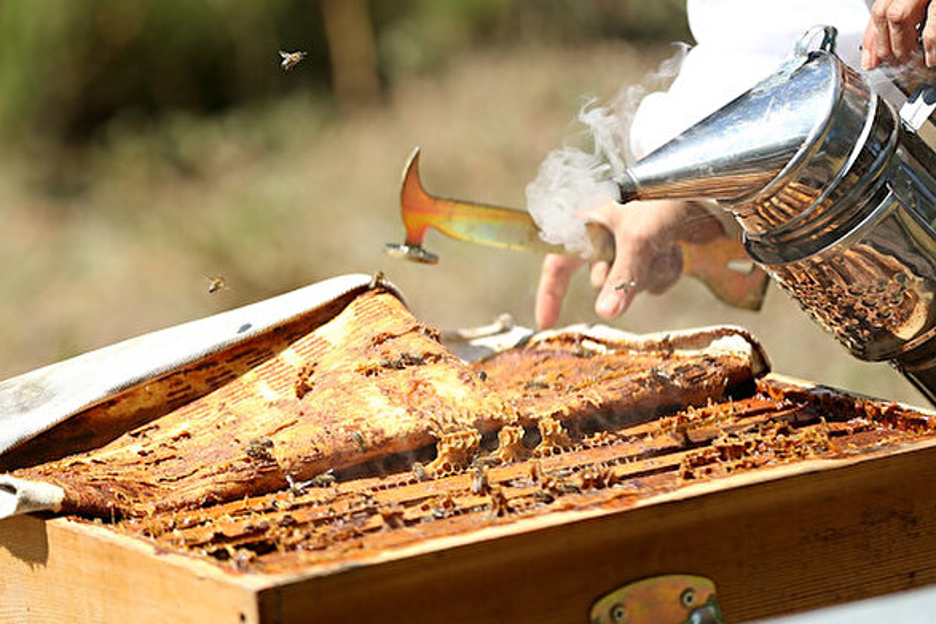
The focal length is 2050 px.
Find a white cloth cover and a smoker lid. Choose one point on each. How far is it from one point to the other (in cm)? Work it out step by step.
White cloth cover: at (64, 399), depth ≈ 126.3 cm
Smoker lid: at (743, 136), depth ≈ 122.3 cm
Offset in the image plane ≈ 44.2 cm
Depth offset = 126.3 − 122.3 = 4.0 cm
Straight-line distance = √(offset in the image plane² + depth offset²) = √(44.2² + 4.0²) = 44.4 cm
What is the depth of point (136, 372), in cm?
127.7
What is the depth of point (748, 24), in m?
1.418
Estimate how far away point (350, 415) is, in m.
1.243
